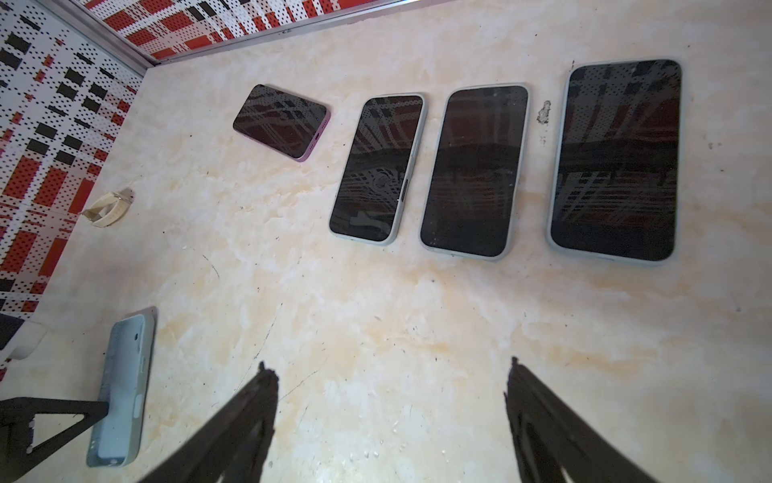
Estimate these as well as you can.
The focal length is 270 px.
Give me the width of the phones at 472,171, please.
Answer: Just about 0.070 metres.
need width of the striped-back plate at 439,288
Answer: The camera can't see the striped-back plate from here.
